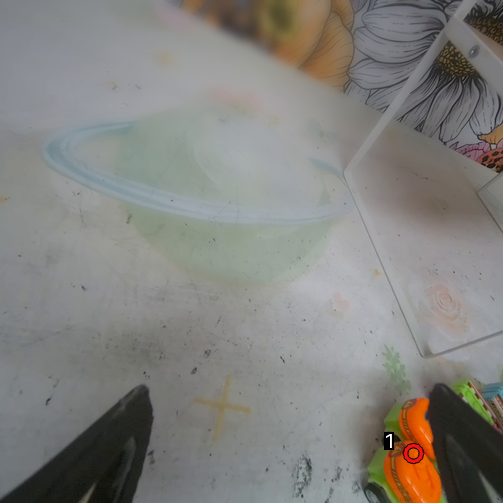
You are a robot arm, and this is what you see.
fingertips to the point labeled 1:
4.4 in
